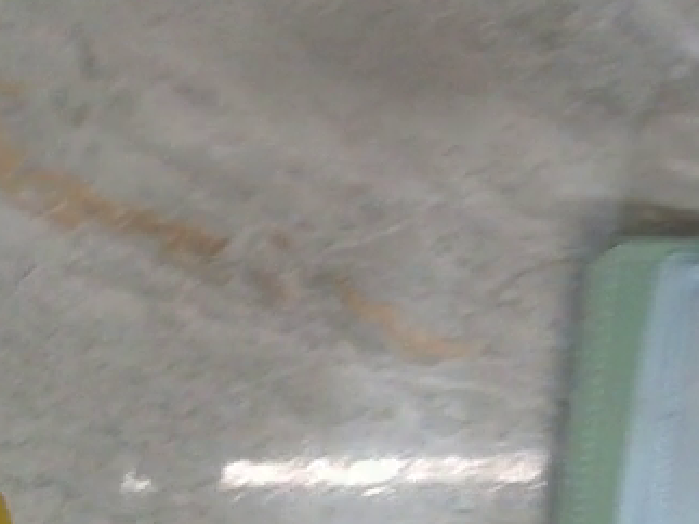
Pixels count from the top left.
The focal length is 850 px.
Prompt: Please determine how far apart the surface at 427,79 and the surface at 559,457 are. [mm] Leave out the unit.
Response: 88

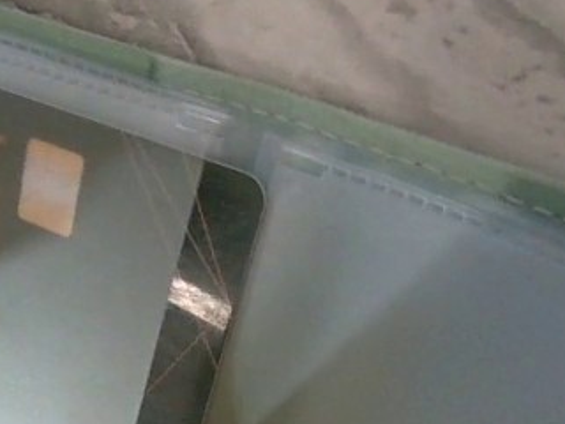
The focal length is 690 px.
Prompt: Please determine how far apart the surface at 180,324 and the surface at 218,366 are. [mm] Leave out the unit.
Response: 8

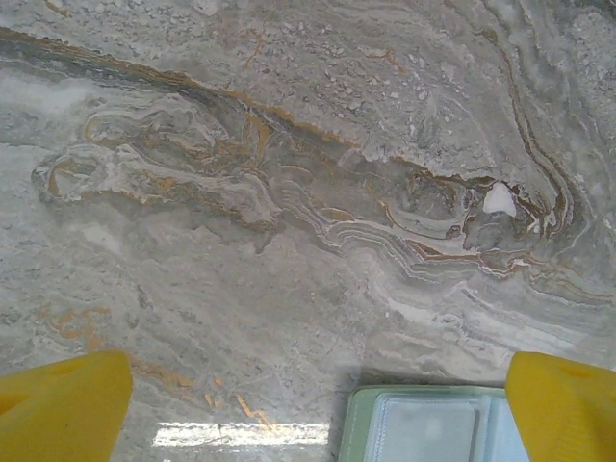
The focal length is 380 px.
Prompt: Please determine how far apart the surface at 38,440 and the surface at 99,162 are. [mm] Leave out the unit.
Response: 127

